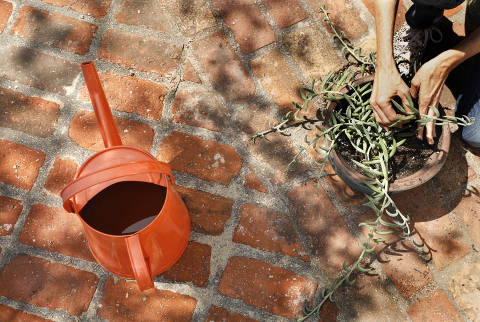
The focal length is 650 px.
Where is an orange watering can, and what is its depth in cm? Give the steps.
Location: (127, 203)
Endpoints: (81, 65), (153, 285)
Span in the image = √((153 - 81)² + (285 - 65)²) = 231 px
Physical span ≈ 46.7 cm
Depth = focal length × physical span / span in the image = 650 × 46.7 / 231 = 131.4 cm
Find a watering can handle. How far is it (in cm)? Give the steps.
Location: (111, 176)
Endpoints: (60, 193), (167, 164)
Span in the image = √((167 - 60)² + (193 - 164)²) = 111 px
Physical span ≈ 19.9 cm
Depth = focal length × physical span / span in the image = 650 × 19.9 / 111 = 116.5 cm
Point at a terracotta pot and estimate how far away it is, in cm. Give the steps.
Location: (398, 183)
Endpoints: (326, 145), (443, 164)
Span in the image = √((443 - 326)² + (164 - 145)²) = 119 px
Physical span ≈ 24.6 cm
Depth = focal length × physical span / span in the image = 650 × 24.6 / 119 = 134.4 cm
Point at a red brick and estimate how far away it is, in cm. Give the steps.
Location: (266, 286)
Endpoints: (223, 274), (311, 298)
Span in the image = √((311 - 223)² + (298 - 274)²) = 91 px
Physical span ≈ 20.2 cm
Depth = focal length × physical span / span in the image = 650 × 20.2 / 91 = 144.3 cm
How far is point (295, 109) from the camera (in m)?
1.53
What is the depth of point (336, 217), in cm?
147.5
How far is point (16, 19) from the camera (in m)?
1.57
